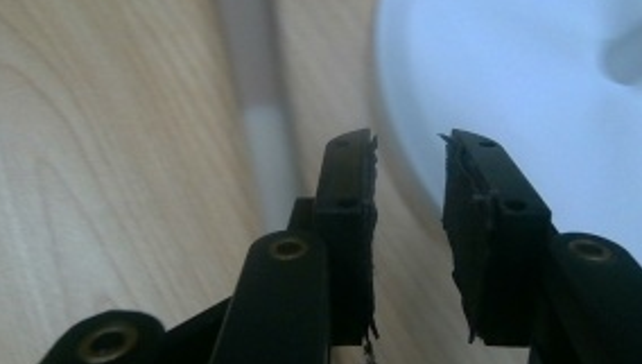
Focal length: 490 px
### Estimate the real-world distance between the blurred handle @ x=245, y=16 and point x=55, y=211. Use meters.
Around 0.100 meters.

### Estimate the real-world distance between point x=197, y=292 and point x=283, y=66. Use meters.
Around 0.091 meters.

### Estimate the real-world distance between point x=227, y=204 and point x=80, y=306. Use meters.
Around 0.054 meters.

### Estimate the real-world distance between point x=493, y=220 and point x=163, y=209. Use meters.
Around 0.127 meters.

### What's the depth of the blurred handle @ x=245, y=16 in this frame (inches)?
Around 7.9 inches.

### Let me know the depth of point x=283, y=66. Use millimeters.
Around 196 millimeters.

